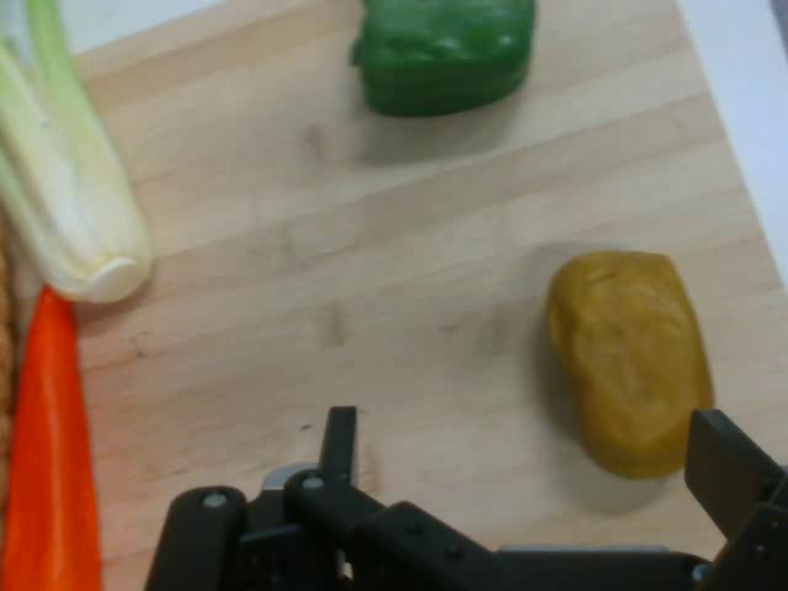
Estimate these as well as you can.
**Question:** Give the true size of the potato along its longest axis. Use cm. Leave out the unit.
**Answer:** 9.5

**Question:** I'm about to grab the potato. How wide is it? Use cm. Leave out the unit.
**Answer:** 5.4

**Question:** How far would I have to move to get from the potato @ (x=628, y=358) to the board @ (x=345, y=285) in a straight line? Use cm. Leave out the unit.
**Answer:** 14.3

**Question:** When you look at this picture and think about how far things are from the camera, which would you say is nearer, the potato or the board?
**Answer:** potato

